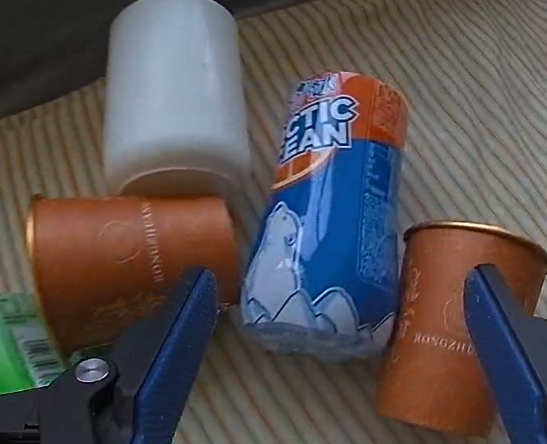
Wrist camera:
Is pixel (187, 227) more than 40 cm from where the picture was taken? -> No.
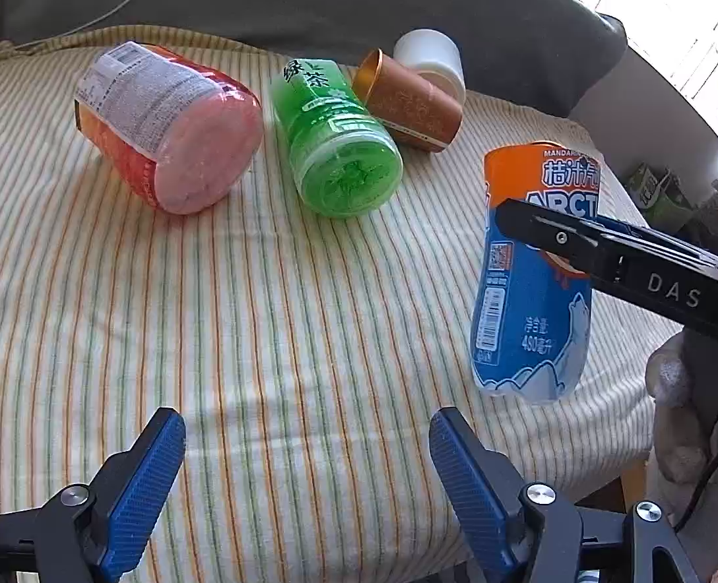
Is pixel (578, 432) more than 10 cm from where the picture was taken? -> Yes.
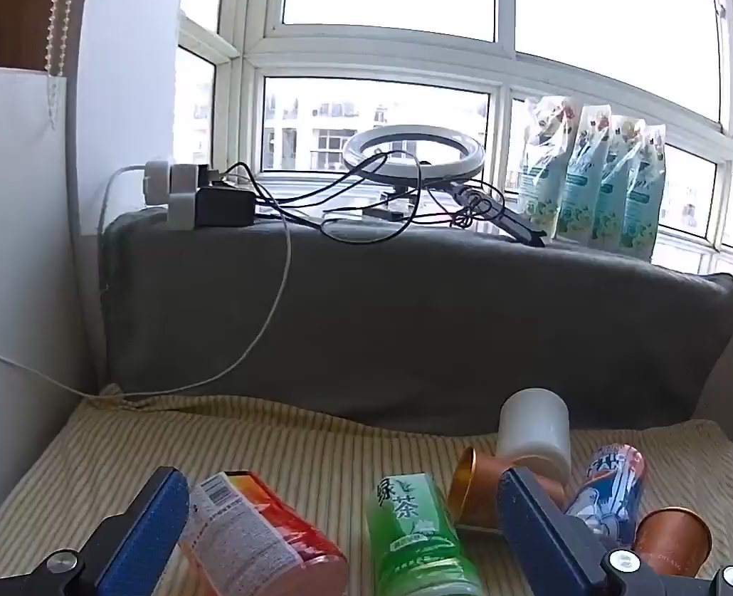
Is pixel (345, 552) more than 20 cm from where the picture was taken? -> Yes.
